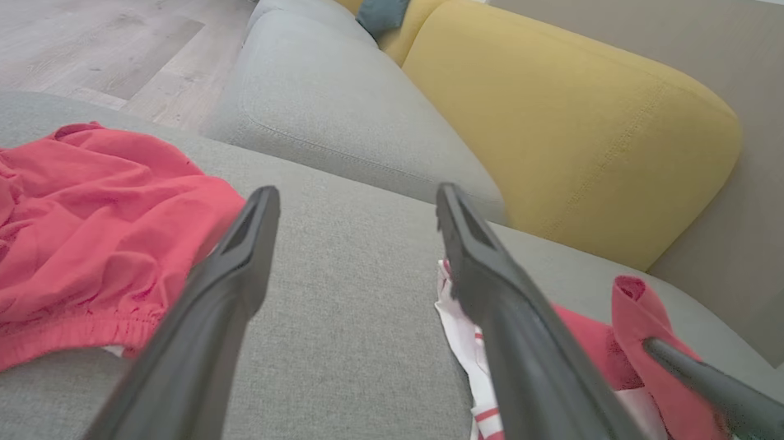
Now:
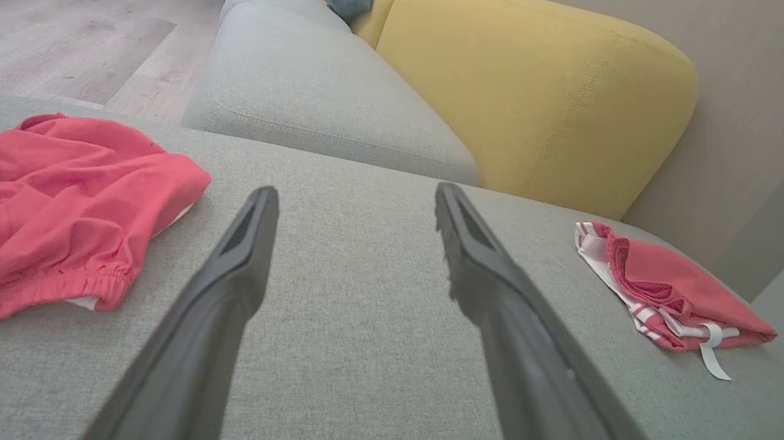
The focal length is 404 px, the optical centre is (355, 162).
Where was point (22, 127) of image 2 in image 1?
[56, 135]
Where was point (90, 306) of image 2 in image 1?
[117, 352]
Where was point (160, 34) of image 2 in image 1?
[187, 33]
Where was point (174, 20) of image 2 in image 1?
[202, 20]
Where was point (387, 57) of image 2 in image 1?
[413, 77]
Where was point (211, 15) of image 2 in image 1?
[238, 18]
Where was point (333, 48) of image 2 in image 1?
[363, 65]
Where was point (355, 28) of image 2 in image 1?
[382, 45]
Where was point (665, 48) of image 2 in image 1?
[711, 99]
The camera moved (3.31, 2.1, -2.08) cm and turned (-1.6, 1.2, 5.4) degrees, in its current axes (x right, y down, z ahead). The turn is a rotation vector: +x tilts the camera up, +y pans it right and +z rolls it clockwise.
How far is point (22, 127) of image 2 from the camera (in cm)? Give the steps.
Same point in image 1: (56, 135)
Lens distortion: too large to triangulate
Estimated depth: about 30.3 cm
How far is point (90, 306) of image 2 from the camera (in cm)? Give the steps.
Same point in image 1: (117, 352)
Lens distortion: small
Without the rotation = (117, 352) rotated by (1.6, -1.2, -5.4) degrees = (127, 362)
Disparity in y = 362 - 306 = 56 px
Pixels from centre = 362 - 162 = 200 px
Depth = (focal length * move down - pixels from centre * move ahead) / disparity = (404 * 2.1 - 200 * (-2.08)) / 56 = (848.4 - (-416)) / 56 = 1264.4 / 56 = 22.6 cm
